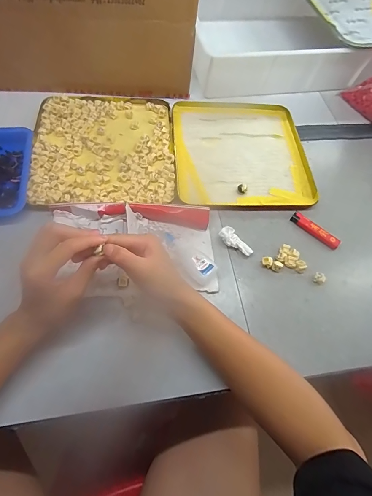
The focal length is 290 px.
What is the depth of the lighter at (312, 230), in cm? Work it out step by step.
Edges: (292, 215), (338, 246)
Actual size ≈ 8.9 cm
Apparent size = sqrt((338 - 292)^2 + (246 - 215)^2) = 55 px
Depth = focal length * actual size / apparent size = 290 * 8.9 / 55 = 46.9 cm
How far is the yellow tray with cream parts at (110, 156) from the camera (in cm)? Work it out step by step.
Edges: (32, 150), (173, 150)
Actual size ≈ 24.6 cm
Apparent size = 173 - 32 = 141 px
Depth = focal length * actual size / apparent size = 290 * 24.6 / 141 = 50.6 cm
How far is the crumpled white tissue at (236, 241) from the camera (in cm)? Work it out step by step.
Edges: (222, 228), (248, 257)
Actual size ≈ 5.9 cm
Apparent size = sqrt((248 - 222)^2 + (257 - 228)^2) = 39 px
Depth = focal length * actual size / apparent size = 290 * 5.9 / 39 = 43.9 cm
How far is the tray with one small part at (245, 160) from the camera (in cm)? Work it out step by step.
Edges: (174, 158), (307, 159)
Actual size ≈ 24.9 cm
Apparent size = sqrt((307 - 174)^2 + (159 - 158)^2) = 133 px
Depth = focal length * actual size / apparent size = 290 * 24.9 / 133 = 54.3 cm
